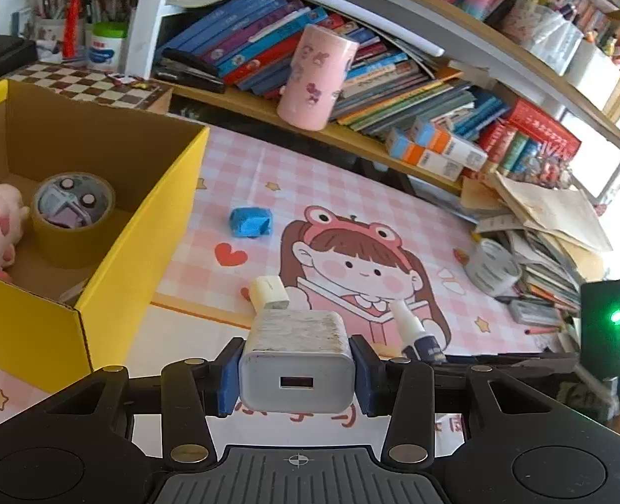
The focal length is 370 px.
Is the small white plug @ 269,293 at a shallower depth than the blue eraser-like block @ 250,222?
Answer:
yes
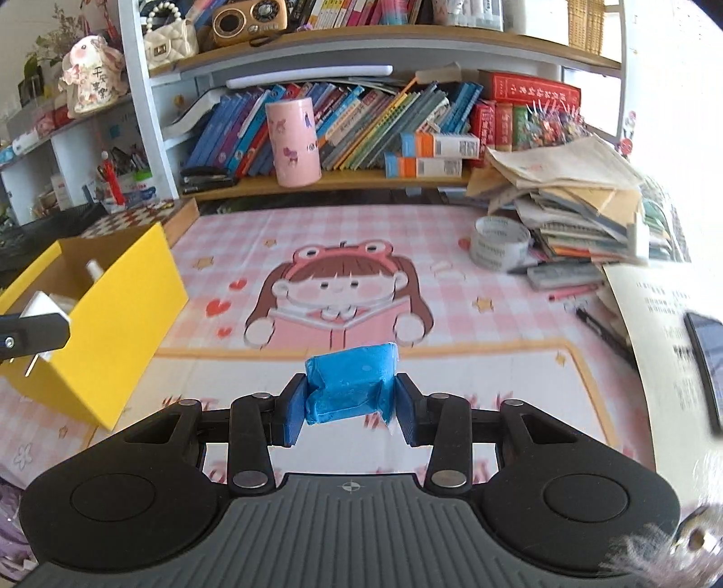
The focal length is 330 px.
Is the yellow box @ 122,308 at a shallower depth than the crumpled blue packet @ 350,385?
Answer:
no
